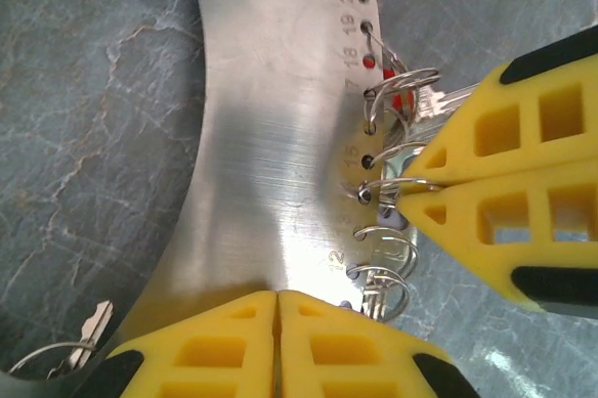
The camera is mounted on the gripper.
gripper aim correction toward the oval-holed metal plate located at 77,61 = Left: 4.9 cm / up: 5.1 cm.
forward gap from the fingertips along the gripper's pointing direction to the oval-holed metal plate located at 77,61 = 2.8 cm.
